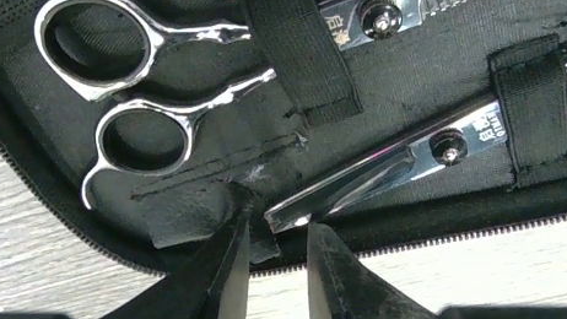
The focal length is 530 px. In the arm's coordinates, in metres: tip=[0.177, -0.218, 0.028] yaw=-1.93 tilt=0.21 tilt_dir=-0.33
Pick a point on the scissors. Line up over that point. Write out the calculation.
Scissors: at (463, 133)
Where the gripper would land: (273, 219)
Error right in the image ~ 0.048 m
Error up in the image ~ 0.031 m
Image right, in the arm's axes = (cos(yaw), sin(yaw)) = (cos(-1.93), sin(-1.93)) = (-0.352, -0.936)
Image up, in the arm's axes = (-sin(yaw), cos(yaw)) = (0.936, -0.352)
Move = error right * image right + error up * image up = 0.048 * (-0.352, -0.936) + 0.031 * (0.936, -0.352) = (0.012, -0.056) m
Target = tip + move = (0.177, -0.218) + (0.012, -0.056) = (0.189, -0.274) m
Distance to move = sqrt(0.012**2 + (-0.056)**2) = 0.057 m
Lined up before moving (within 0.02 m)? 0.057 >= 0.02, so no
